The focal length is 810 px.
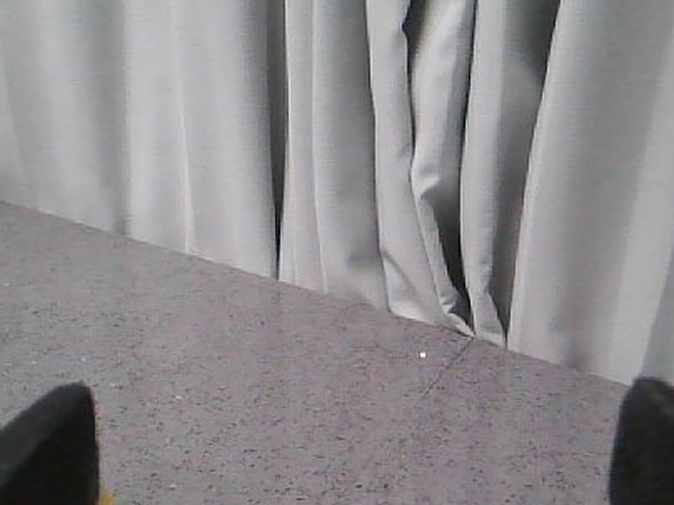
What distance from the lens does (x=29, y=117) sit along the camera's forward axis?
0.866m

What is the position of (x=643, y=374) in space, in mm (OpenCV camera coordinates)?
(245, 97, 653)

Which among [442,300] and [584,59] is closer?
[584,59]

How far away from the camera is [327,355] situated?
0.663 metres

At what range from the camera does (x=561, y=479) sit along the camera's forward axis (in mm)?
534

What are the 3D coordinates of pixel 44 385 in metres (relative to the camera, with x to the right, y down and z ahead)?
(-0.215, 0.098, 0.620)

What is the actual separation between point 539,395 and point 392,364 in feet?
0.381

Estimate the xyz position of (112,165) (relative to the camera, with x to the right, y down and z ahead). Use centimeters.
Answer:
(-23.4, -9.1, 86.2)

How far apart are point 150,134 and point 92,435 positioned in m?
0.741

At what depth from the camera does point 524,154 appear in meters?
0.617

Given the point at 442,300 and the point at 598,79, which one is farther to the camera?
the point at 442,300

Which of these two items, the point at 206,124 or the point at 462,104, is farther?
the point at 206,124

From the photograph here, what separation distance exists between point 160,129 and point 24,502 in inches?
29.53

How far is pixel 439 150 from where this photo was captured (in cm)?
62.3

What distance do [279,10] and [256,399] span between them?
0.339 m

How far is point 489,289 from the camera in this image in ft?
2.185

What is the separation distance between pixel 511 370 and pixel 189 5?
417 millimetres

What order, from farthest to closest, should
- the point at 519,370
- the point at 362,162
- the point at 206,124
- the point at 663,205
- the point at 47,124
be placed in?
the point at 47,124, the point at 206,124, the point at 362,162, the point at 519,370, the point at 663,205

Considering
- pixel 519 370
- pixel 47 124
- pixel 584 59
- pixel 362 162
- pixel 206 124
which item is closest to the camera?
pixel 584 59

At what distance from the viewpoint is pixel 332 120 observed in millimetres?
672

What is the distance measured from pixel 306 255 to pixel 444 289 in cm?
14.2

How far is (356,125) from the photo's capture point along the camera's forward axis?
679 mm

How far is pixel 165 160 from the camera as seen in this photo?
0.824 meters
